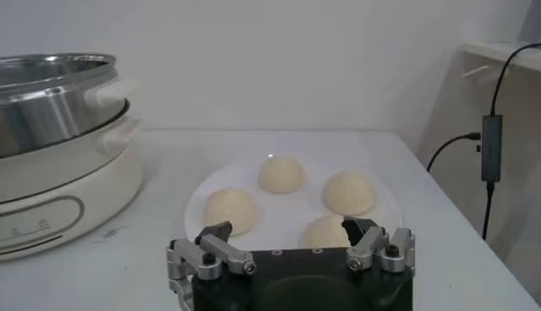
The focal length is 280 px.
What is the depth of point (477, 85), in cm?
57.9
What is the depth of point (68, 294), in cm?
32.1
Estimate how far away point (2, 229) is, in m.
0.35
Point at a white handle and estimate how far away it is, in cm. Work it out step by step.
Position in the image: (113, 142)
Edge pixels: (100, 151), (141, 120)
Span in the image = sqrt((141 - 100)^2 + (151 - 120)^2) = 51 px
Actual span: about 7.7 cm
Distance = focal length * actual span / span in the image = 280 * 7.7 / 51 = 42.3 cm
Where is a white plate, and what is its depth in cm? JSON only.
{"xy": [288, 210], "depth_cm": 44.6}
